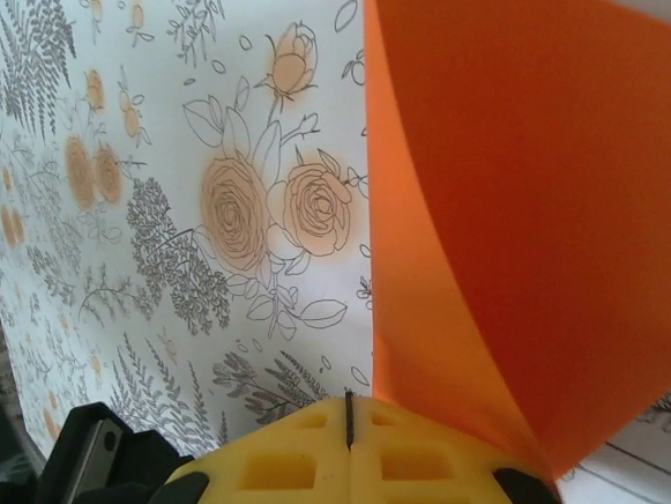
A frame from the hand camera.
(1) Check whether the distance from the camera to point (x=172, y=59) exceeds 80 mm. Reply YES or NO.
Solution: YES
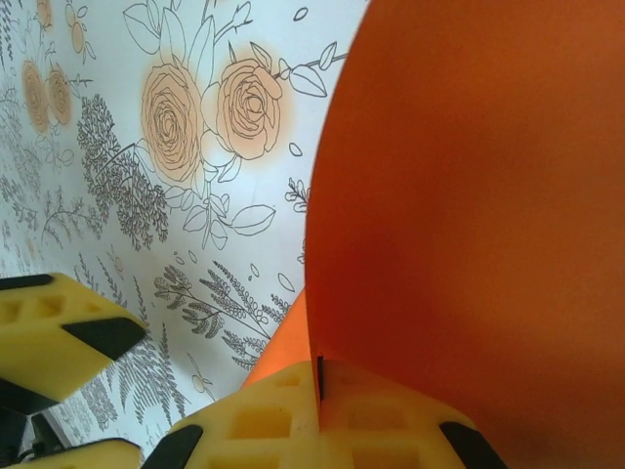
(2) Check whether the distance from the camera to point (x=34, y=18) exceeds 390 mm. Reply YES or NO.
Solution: NO
